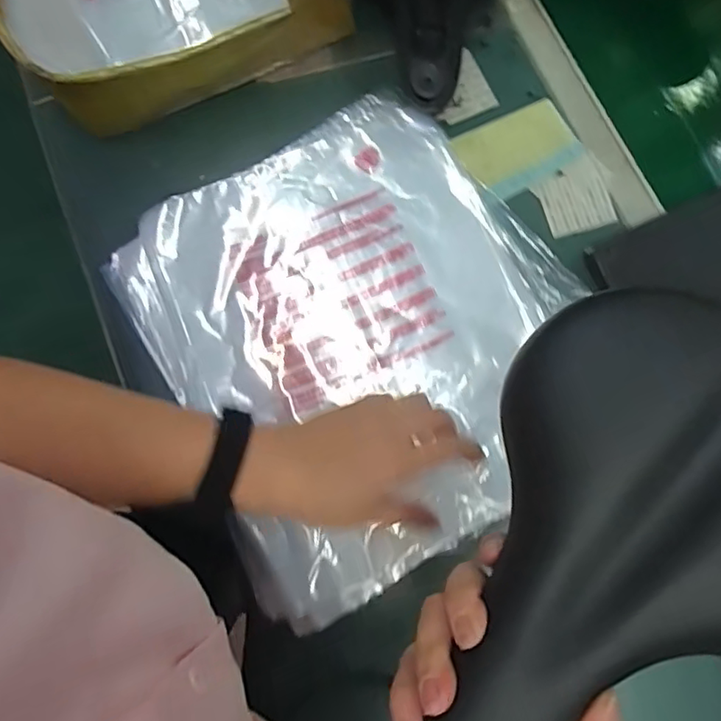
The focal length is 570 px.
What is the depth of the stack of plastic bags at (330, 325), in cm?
52.1
